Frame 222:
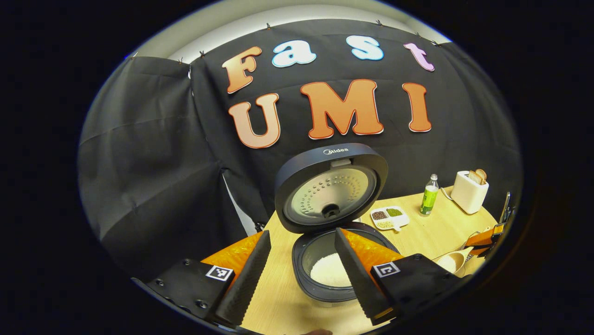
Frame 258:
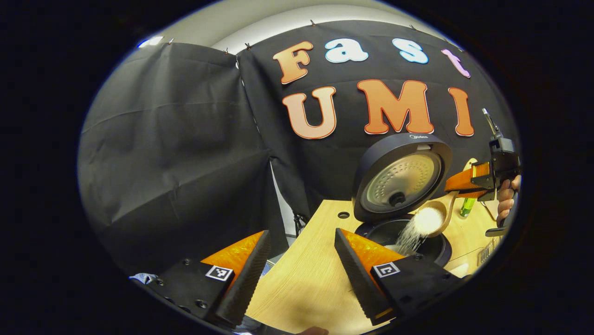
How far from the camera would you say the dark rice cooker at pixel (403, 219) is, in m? 0.310 m.
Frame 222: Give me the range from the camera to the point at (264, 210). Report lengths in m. 1.123 m.
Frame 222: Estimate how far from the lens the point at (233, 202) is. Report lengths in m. 1.040 m.
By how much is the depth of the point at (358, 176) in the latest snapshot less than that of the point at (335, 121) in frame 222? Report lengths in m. 0.375 m.
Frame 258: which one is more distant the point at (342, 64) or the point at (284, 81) The point at (284, 81).
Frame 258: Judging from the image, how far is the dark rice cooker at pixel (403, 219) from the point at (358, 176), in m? 0.229 m.
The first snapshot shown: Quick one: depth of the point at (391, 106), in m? 0.517 m.
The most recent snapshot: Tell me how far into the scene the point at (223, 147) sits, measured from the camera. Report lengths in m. 0.711 m.
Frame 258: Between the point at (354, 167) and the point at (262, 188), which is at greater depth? The point at (262, 188).
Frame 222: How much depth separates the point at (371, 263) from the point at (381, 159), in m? 0.139 m.
